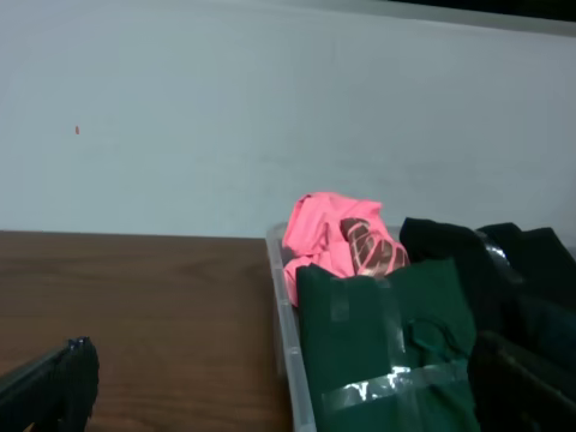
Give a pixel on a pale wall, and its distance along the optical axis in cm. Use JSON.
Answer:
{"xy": [189, 120], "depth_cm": 56.9}

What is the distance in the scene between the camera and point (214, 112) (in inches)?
22.40

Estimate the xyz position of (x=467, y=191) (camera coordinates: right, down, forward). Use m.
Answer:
(0.312, -0.043, 0.689)

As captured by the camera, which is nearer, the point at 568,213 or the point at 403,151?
the point at 403,151

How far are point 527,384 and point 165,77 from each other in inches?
22.19

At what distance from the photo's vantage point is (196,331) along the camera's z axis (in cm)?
45.0

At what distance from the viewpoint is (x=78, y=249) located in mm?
576

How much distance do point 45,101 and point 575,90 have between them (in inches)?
31.92

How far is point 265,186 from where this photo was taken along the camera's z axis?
2.069 feet

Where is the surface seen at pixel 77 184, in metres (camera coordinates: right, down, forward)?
(-0.324, -0.049, 0.585)

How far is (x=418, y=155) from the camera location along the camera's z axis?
0.646 m

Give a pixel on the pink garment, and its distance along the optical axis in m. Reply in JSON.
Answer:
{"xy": [333, 234], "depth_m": 0.369}

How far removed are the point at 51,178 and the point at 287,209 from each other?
37.0 centimetres

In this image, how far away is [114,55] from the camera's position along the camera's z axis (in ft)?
1.704

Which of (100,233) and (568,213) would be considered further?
(568,213)

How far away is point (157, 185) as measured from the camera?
60.4cm

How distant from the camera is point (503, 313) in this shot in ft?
1.099

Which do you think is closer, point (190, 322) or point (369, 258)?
point (369, 258)

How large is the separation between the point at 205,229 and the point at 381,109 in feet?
1.114
